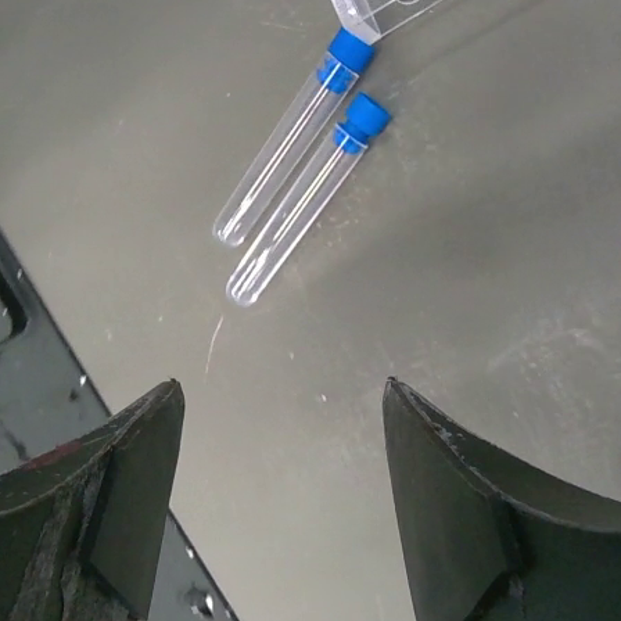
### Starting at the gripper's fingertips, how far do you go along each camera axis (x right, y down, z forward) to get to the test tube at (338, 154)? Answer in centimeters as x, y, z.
(1.8, -7.6, 3.7)

